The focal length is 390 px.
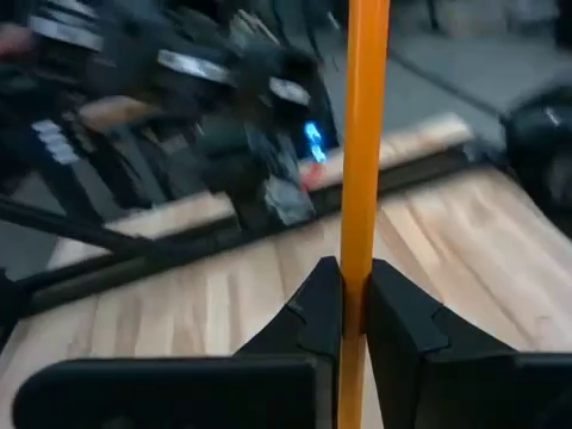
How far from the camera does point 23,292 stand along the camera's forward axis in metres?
0.567

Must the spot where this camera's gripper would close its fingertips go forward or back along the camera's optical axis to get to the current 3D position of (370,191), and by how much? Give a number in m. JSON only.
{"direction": "back", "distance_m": 0.020}

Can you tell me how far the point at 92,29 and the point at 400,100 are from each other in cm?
294.0

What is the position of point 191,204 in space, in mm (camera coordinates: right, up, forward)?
(-163, 18, 693)

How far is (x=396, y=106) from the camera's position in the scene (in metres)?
2.848

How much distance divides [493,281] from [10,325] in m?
0.625

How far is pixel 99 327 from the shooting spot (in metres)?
0.513

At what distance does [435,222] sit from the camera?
0.498 metres

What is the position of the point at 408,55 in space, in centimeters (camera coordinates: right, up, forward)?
(119.3, 155.3, 366.2)

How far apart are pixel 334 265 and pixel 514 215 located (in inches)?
18.22

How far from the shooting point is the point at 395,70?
11.269 feet

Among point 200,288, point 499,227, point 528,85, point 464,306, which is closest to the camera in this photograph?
point 464,306

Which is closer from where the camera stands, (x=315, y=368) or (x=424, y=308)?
(x=315, y=368)

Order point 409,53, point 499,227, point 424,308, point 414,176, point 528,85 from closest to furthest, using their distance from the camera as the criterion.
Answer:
1. point 424,308
2. point 499,227
3. point 414,176
4. point 528,85
5. point 409,53

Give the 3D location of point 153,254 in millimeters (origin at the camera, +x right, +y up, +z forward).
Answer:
(-181, -55, 552)

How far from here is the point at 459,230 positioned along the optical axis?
0.474m

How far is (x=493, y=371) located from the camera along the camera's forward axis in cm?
4.2

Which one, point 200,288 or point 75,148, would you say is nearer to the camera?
point 200,288

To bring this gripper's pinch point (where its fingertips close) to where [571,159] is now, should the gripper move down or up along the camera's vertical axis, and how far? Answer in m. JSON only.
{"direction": "up", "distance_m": 0.050}

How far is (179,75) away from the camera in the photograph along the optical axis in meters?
0.262

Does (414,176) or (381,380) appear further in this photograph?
(414,176)

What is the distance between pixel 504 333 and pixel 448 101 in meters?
2.694

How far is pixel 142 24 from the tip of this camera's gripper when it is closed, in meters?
0.219

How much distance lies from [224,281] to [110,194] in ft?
4.561

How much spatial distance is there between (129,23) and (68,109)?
1.459m

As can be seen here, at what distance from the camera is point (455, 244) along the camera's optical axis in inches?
18.01

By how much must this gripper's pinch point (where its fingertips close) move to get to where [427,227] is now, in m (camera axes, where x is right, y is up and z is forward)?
(0.166, 0.001, 0.388)
